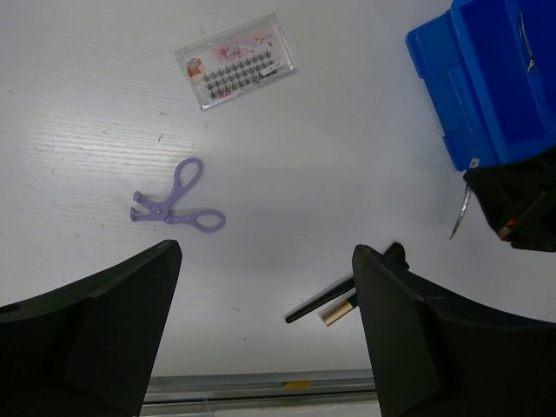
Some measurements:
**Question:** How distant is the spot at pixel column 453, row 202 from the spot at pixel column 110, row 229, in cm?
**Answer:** 42.7 cm.

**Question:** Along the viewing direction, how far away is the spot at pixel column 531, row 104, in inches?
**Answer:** 15.9 in.

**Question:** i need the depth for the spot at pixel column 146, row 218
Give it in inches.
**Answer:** 14.4 in.

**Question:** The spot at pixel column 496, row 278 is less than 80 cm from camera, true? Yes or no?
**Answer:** Yes.

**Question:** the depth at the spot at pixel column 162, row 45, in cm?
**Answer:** 34.8 cm.

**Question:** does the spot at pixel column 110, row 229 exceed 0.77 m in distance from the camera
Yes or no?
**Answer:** No.

